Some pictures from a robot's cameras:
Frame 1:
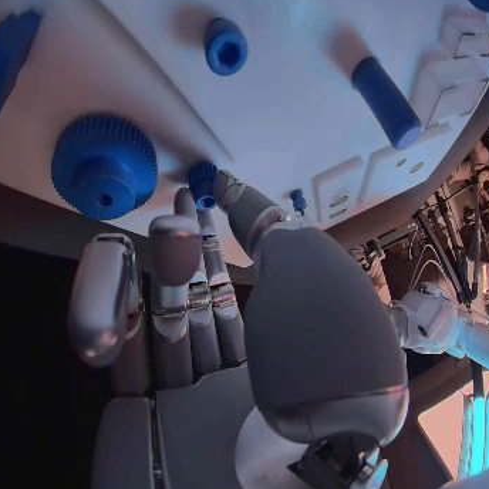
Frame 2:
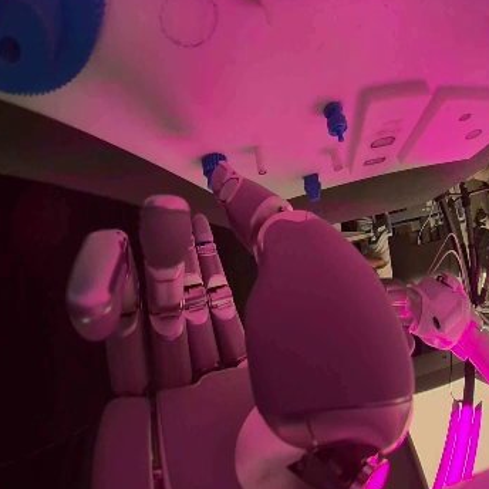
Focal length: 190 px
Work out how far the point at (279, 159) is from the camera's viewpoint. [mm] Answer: 179
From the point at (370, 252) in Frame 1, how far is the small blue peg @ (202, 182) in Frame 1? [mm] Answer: 1602
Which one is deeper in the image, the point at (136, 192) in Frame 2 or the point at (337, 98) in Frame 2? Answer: point at (136, 192) in Frame 2
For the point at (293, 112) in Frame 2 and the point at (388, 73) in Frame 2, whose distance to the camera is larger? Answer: point at (293, 112) in Frame 2
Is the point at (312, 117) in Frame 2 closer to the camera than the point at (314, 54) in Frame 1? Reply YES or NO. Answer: NO.
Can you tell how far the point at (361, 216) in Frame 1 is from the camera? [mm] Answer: 329
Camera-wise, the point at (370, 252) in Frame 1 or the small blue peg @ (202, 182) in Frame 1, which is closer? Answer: small blue peg @ (202, 182) in Frame 1
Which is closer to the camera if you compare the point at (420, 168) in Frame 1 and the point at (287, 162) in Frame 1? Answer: point at (287, 162) in Frame 1
